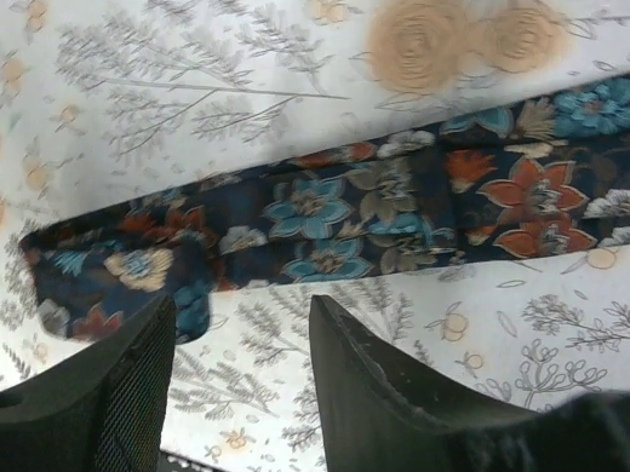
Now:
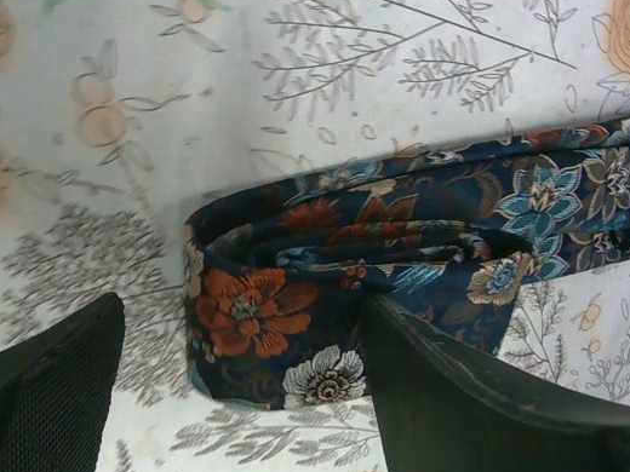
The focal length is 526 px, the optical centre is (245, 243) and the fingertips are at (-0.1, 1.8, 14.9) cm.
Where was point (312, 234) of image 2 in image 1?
[136, 233]
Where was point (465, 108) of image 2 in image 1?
[248, 143]
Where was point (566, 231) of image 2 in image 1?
[355, 234]
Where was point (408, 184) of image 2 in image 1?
[196, 199]
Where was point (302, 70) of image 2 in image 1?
[128, 137]
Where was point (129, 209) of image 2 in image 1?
[53, 221]
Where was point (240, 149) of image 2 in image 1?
[102, 185]
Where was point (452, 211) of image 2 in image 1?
[229, 216]
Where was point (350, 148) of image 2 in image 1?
[167, 179]
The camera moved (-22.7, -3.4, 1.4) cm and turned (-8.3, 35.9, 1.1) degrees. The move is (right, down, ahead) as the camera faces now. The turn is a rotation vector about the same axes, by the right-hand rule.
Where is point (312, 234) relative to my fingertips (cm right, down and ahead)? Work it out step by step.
Same point in image 1: (136, 233)
Lens distortion: small
Without the rotation = (136, 233) rotated by (8.3, -35.9, -1.1) degrees = (-340, 138)
Parallax in x = -340 - 312 = -652 px
Pixels from centre = -340 - 245 = -585 px
Depth = (focal length * move right - pixels from centre * move ahead) / parallax = (526 * (-22.7) - (-585) * 1.4) / (-652) = (-11940.2 - (-819)) / (-652) = -11121.2 / (-652) = 17.1 cm
Right of the camera = (x - centre x) * depth / focal length = (312 - 245) * 17.1 / 526 = 2.2 cm
Down from the camera = (y - centre y) * depth / focal length = (234 - 243) * 17.1 / 526 = -0.3 cm
From the fingertips = (right, down, depth) - fingertips = (2.2, -0.3, 17.1) - (-0.1, 1.8, 14.9) = (2.3, -2.1, 2.2) cm
Between the fingers? no
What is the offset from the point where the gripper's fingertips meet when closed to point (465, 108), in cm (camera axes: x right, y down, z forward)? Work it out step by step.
Same point in image 1: (248, 143)
Lens distortion: small
Without the rotation = (248, 143) rotated by (8.3, -35.9, -1.1) degrees = (-145, 28)
Parallax in x = -145 - 465 = -610 px
Pixels from centre = -145 - 245 = -390 px
Depth = (focal length * move right - pixels from centre * move ahead) / parallax = (526 * (-22.7) - (-390) * 1.4) / (-610) = (-11940.2 - (-546)) / (-610) = -11394.2 / (-610) = 18.7 cm
Right of the camera = (x - centre x) * depth / focal length = (465 - 245) * 18.7 / 526 = 7.8 cm
Down from the camera = (y - centre y) * depth / focal length = (108 - 243) * 18.7 / 526 = -4.8 cm
From the fingertips = (right, down, depth) - fingertips = (7.8, -4.8, 18.7) - (-0.1, 1.8, 14.9) = (7.9, -6.6, 3.8) cm
Between the fingers? no
